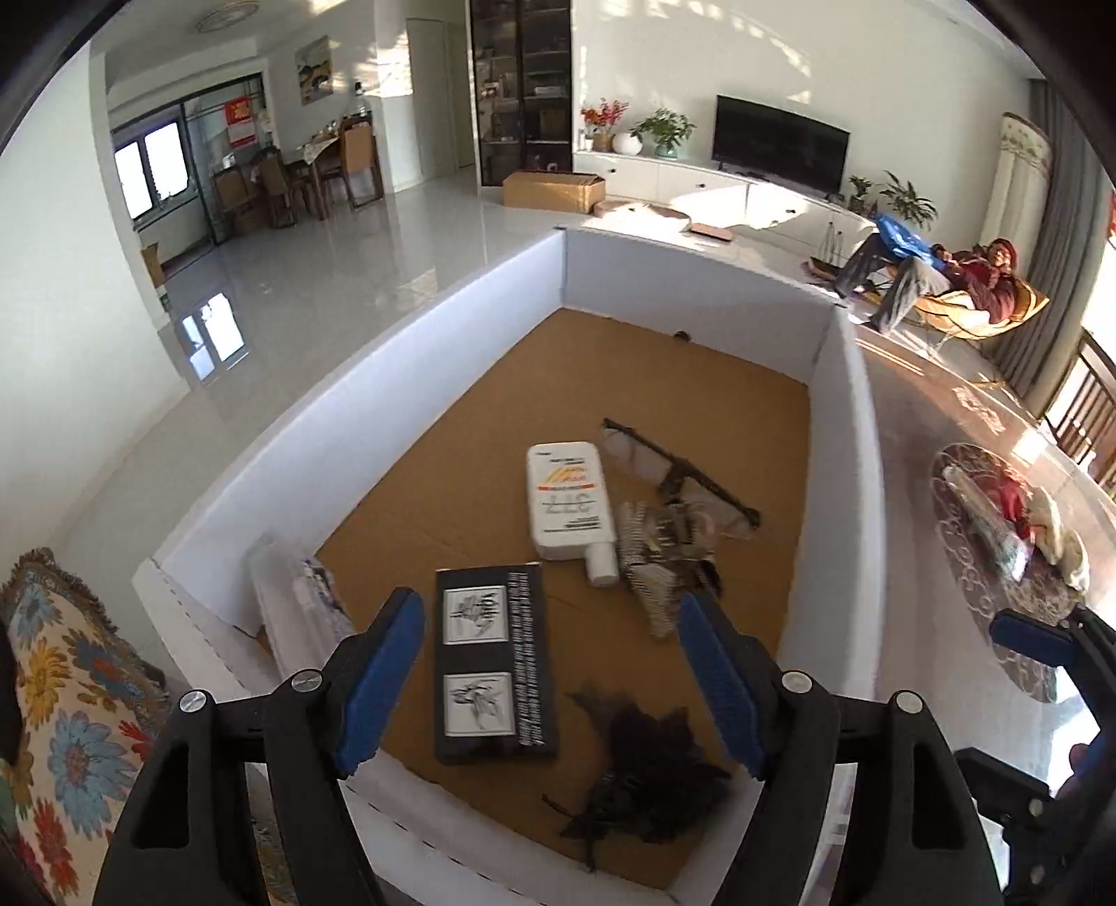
With sorted(objs, key=lambda o: -o.x), would the white-walled box at (349, 419) appear before or after a detection at the image's centre column?
after
To set a sponge in the opposite half of the image from the part of the white-walled box at (349, 419), should the robot put it in the right or left half?
right
